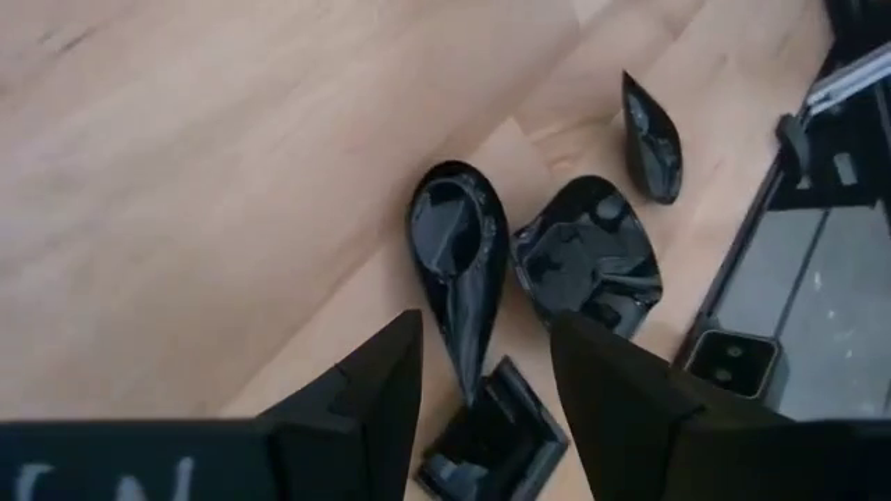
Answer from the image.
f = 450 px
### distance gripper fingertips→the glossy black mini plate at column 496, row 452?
I'd put it at 11.3 centimeters.

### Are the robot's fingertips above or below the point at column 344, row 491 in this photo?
In the photo, the robot's fingertips are above the point at column 344, row 491.

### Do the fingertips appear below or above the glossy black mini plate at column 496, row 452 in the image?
In the image, the fingertips are above the glossy black mini plate at column 496, row 452.

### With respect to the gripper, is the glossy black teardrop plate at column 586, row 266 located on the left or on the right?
Hmm, right.

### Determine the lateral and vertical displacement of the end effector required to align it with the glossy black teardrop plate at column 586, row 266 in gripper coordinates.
The gripper should go 5.4 centimeters to the right and 2.2 centimeters down.

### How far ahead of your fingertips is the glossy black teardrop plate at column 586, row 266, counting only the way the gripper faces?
Looks like 10.0 centimeters.

